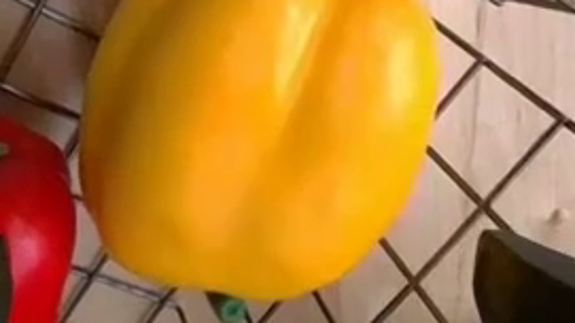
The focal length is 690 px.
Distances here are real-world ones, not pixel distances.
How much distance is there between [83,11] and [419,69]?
0.298 feet

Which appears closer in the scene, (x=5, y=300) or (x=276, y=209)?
(x=5, y=300)

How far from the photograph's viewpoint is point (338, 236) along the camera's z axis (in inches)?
5.77

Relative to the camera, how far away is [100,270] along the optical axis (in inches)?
9.02

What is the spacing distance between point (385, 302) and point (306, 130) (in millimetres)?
157

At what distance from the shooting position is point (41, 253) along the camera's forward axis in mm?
145

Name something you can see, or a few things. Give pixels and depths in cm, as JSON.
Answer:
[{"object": "yellow pepper", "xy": [259, 107], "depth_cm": 13.4}]

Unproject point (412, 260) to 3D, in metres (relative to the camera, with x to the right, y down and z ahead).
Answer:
(0.045, 0.036, 0.265)

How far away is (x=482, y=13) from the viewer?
21.7 centimetres

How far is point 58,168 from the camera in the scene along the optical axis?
0.540 feet

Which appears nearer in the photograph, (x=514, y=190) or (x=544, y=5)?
(x=544, y=5)

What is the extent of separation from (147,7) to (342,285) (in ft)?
0.51

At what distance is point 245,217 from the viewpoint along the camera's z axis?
0.14 metres

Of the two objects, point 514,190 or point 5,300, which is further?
point 514,190

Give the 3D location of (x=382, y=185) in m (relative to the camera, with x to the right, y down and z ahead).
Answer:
(0.019, 0.005, 0.146)

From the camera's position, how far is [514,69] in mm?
231

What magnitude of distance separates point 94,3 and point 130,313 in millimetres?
117

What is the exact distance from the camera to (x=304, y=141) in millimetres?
137
